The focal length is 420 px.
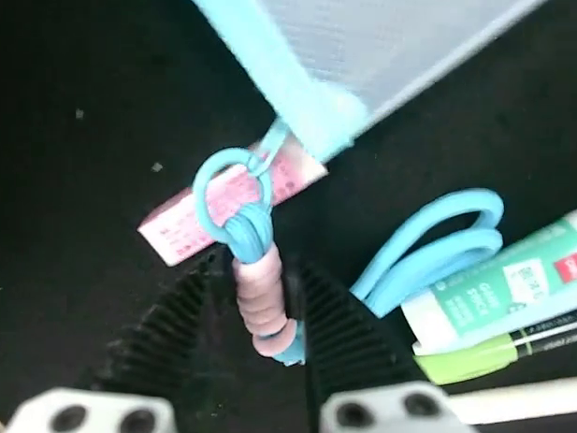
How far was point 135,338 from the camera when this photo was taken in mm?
93

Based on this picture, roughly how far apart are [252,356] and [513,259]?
104 millimetres

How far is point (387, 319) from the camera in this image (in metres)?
0.17

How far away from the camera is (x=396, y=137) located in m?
0.14

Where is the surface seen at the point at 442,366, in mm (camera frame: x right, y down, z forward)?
(58, 56, 162)

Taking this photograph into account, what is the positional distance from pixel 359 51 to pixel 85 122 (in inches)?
3.46

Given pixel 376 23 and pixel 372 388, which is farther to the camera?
pixel 376 23

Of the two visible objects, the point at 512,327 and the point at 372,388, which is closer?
the point at 372,388

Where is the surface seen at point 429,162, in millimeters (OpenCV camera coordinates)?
(47, -18, 141)

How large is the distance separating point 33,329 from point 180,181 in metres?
0.09

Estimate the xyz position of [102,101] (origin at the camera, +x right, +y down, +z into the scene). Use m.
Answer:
(-0.058, -0.036, 0.131)

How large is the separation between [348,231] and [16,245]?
119mm

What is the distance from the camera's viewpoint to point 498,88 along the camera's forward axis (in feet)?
0.43

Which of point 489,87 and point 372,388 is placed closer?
point 372,388

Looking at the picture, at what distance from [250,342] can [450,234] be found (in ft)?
0.29

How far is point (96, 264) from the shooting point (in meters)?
0.15

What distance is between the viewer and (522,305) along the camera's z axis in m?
0.14

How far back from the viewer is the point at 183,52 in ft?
0.41

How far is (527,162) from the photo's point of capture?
14.2cm

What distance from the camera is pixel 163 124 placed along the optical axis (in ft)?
0.44

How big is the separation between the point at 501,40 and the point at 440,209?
0.05 m
